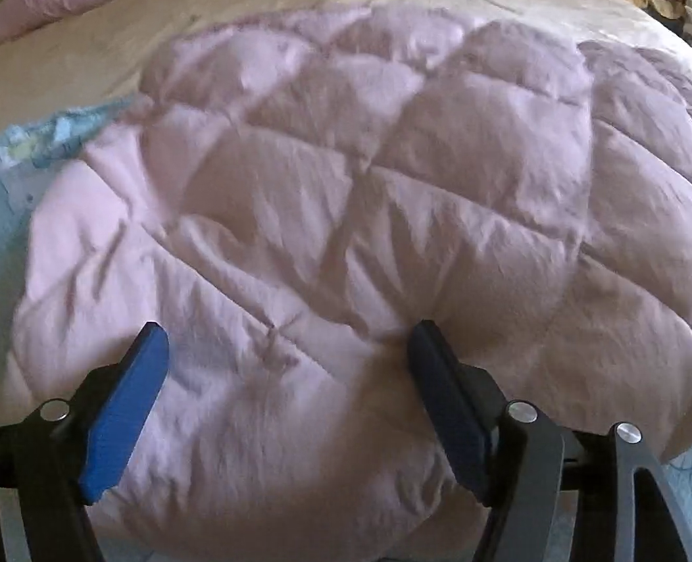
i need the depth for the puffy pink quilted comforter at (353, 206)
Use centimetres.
It's about 12.8 cm away.
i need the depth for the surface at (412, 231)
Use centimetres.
It's about 11.9 cm away.
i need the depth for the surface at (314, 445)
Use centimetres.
It's about 9.9 cm away.
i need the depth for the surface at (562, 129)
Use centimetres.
It's about 13.3 cm away.
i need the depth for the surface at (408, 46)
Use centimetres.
It's about 18.1 cm away.
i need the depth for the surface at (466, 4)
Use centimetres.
It's about 53.4 cm away.
